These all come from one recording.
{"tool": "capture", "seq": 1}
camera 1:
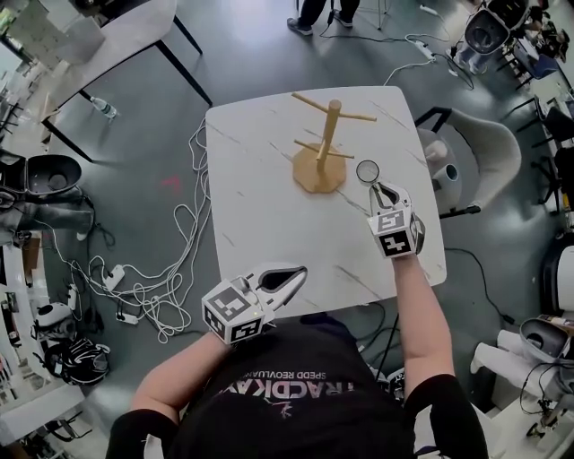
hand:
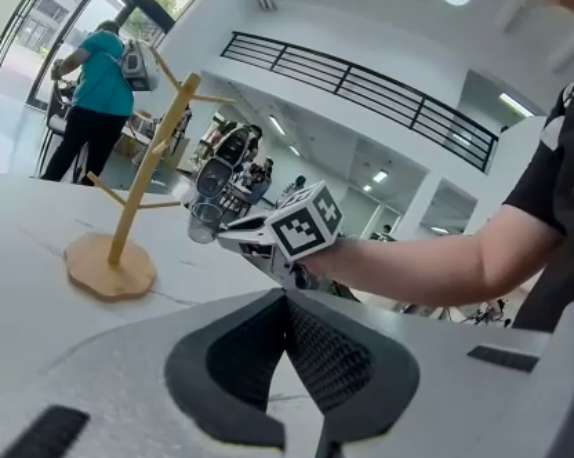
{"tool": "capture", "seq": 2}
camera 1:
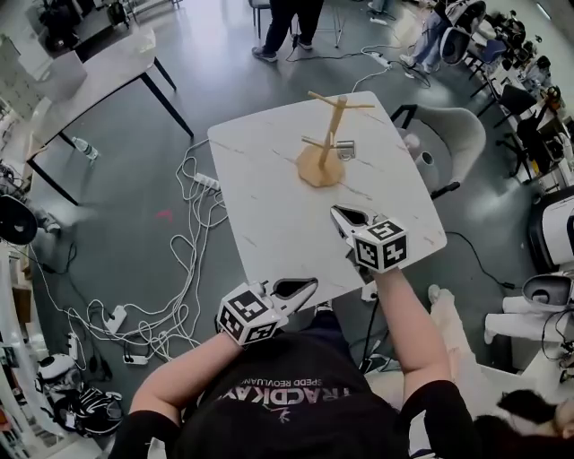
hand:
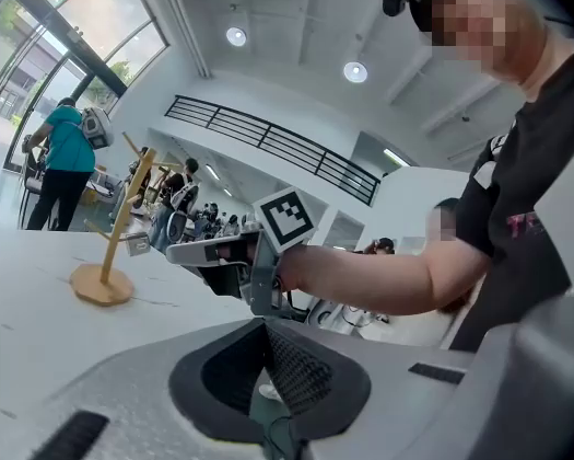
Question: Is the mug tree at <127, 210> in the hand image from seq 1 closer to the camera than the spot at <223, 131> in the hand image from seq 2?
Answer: yes

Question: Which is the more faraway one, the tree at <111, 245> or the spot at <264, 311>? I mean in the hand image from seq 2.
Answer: the tree at <111, 245>

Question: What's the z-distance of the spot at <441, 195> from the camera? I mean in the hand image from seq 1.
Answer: 3.11 metres

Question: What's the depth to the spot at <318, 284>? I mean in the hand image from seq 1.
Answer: 0.34 metres

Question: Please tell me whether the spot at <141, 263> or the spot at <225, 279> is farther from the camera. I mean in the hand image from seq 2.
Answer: the spot at <141, 263>

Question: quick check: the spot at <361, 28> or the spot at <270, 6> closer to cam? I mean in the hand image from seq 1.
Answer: the spot at <361, 28>

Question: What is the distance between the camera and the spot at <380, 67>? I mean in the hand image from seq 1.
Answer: 2.87 metres

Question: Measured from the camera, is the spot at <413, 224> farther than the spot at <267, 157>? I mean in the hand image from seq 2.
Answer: no

